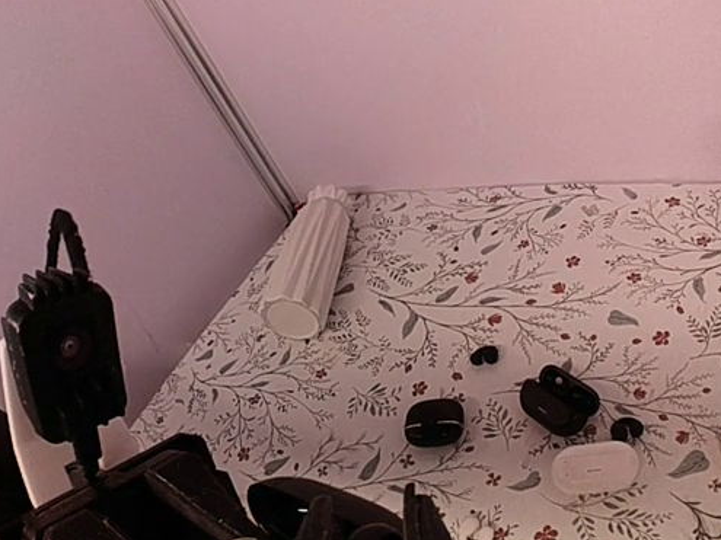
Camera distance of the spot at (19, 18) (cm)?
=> 52.6 centimetres
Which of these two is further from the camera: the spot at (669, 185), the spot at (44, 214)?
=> The spot at (44, 214)
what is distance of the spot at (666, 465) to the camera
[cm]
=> 30.6 centimetres
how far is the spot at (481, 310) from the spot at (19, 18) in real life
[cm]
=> 72.9 centimetres
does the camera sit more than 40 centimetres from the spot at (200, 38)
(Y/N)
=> Y
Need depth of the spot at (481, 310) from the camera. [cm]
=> 51.6 centimetres
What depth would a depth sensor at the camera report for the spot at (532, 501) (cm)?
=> 34.1 centimetres
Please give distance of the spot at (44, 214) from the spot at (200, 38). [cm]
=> 37.9 centimetres
